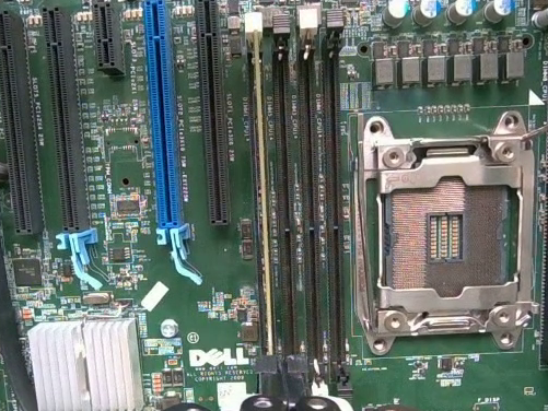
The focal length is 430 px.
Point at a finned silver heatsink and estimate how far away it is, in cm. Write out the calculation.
Pixel: (85, 363)
Edge pixels: (34, 373), (139, 364)
Apparent span = √((139 - 34)² + (373 - 364)²) = 105 px
True span ≈ 4.5 cm
Distance = focal length × true span / apparent span = 430 × 4.5 / 105 = 18.4 cm
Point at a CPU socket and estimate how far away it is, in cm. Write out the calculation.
Pixel: (445, 204)
Edge pixels: (444, 139), (445, 334)
Apparent span = √((445 - 444)² + (334 - 139)²) = 195 px
True span ≈ 8.3 cm
Distance = focal length × true span / apparent span = 430 × 8.3 / 195 = 18.3 cm
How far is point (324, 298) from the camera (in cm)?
18.7
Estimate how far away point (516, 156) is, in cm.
17.5
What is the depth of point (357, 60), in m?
0.177
